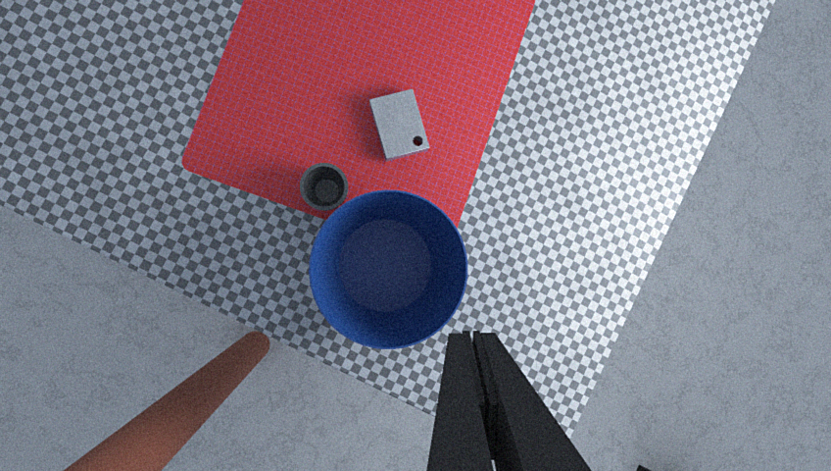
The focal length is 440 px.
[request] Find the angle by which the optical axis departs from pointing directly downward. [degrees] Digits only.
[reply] 7
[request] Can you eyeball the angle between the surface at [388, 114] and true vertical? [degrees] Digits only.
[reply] 90
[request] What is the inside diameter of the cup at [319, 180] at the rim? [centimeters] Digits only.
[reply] 4.8
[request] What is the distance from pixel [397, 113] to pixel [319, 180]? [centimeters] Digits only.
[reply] 13.0
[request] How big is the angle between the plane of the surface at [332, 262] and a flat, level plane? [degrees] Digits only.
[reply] 69
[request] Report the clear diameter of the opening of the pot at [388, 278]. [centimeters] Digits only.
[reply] 16.6
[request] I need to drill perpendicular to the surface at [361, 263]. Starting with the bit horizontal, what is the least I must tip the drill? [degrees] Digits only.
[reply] 90
